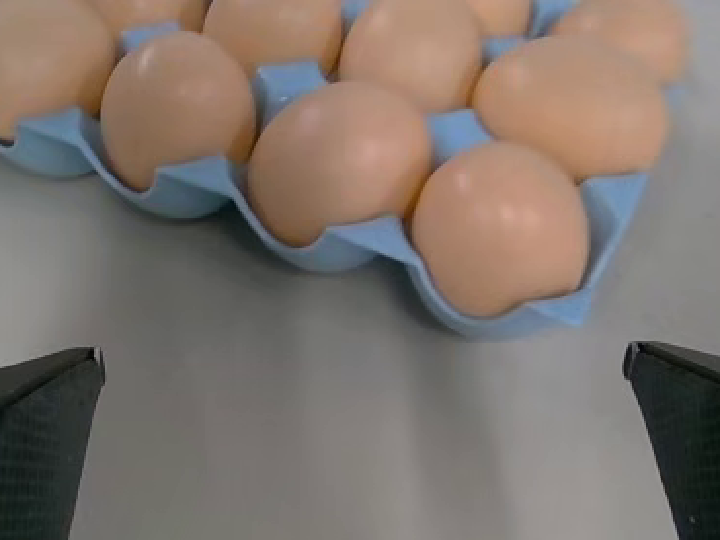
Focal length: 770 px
Looking through the camera, the spot at pixel (559,478) is about 6.5in away.
The camera is separated from the spot at pixel (303,217) by 7.1in.
The depth of the spot at pixel (457,143) is 7.6in.
Along the camera's viewing axis, the spot at pixel (32,515) is 3.0in out.
In this photo, of the spot at pixel (479,211) and the spot at pixel (32,232), the more distant one is the spot at pixel (32,232).
The estimated depth of the spot at pixel (266,149) from the camera is 7.3in.
In the real scene, the spot at pixel (479,211) and the spot at pixel (457,143) are separated by 1.4in, point to point.
distance from the spot at pixel (266,149) to the spot at pixel (32,515) is roughly 4.8in
